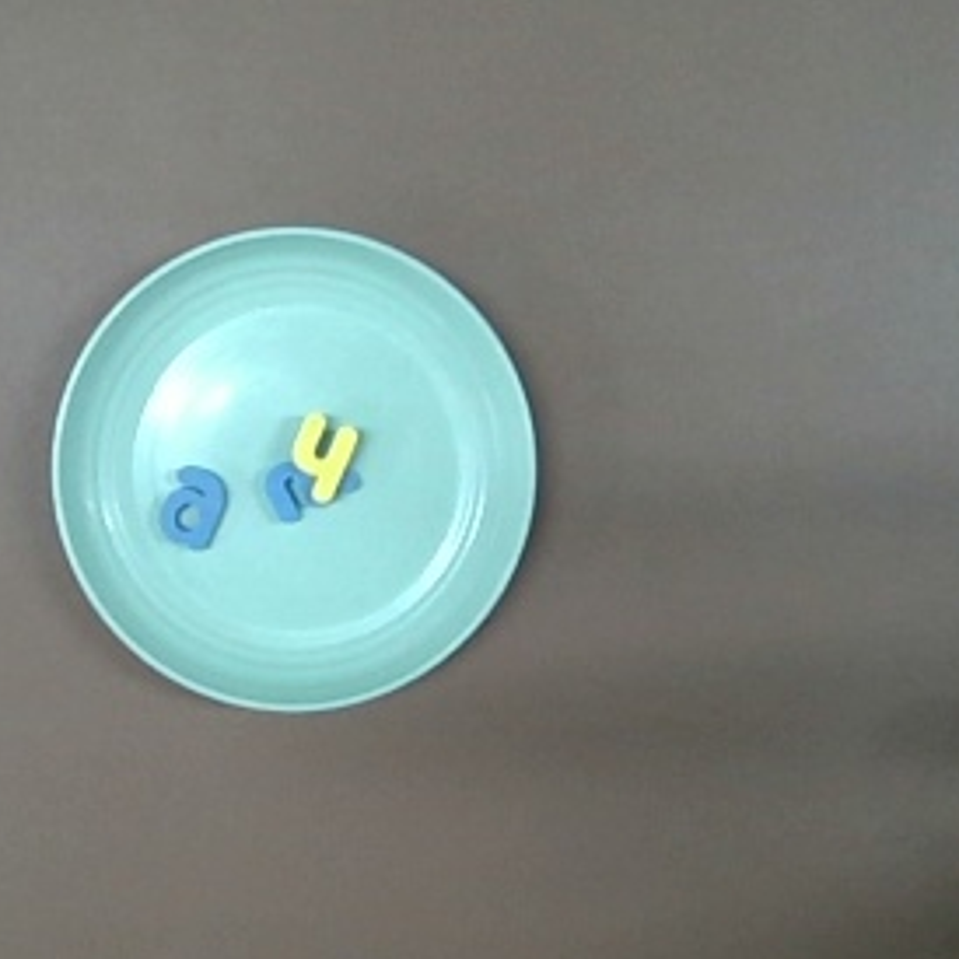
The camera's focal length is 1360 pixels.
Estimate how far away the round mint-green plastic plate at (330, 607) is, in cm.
56.5
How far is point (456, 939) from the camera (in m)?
0.609
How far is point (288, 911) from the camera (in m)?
0.608
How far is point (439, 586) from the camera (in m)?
0.576
